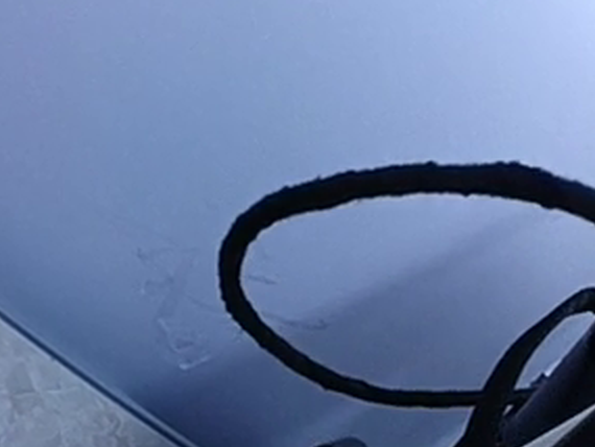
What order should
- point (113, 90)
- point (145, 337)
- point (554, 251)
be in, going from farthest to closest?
1. point (145, 337)
2. point (113, 90)
3. point (554, 251)

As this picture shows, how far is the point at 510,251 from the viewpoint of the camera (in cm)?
64.5

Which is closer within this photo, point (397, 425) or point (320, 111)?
point (320, 111)

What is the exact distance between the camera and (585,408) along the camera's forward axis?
0.639ft

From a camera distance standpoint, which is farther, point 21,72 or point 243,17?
point 21,72

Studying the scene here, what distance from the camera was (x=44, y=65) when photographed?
2.269 ft

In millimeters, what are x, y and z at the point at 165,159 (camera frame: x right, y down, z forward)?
(-123, -61, 688)

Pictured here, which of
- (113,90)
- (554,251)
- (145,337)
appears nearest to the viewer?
(554,251)

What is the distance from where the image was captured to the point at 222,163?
2.227ft

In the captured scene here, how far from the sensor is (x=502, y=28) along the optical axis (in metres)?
0.608

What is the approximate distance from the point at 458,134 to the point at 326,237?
151mm

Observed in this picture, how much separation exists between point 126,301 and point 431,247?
0.305m

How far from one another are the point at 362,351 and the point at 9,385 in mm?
326

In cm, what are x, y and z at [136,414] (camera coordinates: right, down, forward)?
(-15.1, 17.5, 66.0)

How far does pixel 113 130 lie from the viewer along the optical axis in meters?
0.692

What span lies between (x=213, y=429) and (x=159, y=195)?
24.5cm

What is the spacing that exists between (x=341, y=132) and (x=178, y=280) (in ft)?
0.699

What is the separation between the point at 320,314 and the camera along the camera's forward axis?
69.1cm

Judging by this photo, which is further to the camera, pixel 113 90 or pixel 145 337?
pixel 145 337

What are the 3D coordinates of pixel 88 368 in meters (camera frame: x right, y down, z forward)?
(-0.222, 0.150, 0.750)

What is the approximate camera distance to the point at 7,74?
0.701 m

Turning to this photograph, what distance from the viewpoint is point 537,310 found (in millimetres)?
650

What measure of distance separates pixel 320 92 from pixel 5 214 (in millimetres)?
350
